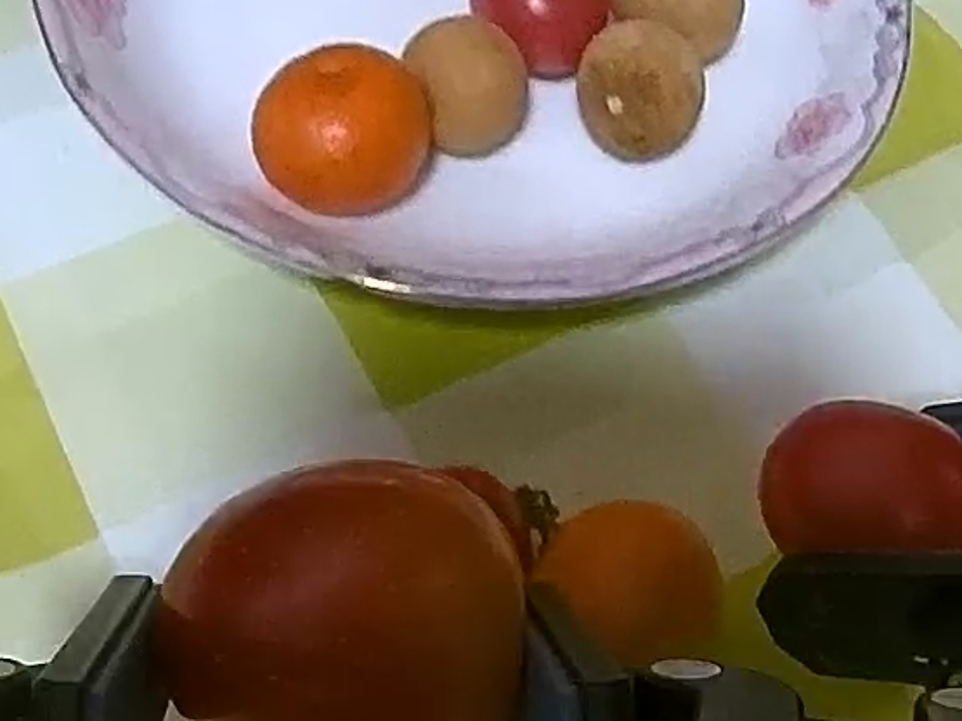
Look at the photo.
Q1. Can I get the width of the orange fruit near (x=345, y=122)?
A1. 3.3 centimeters

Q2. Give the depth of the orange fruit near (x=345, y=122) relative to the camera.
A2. 23.0 centimeters

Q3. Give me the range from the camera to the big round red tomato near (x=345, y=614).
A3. 12.7 centimeters

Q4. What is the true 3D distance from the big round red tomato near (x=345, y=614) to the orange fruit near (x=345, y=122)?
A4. 12.2 centimeters

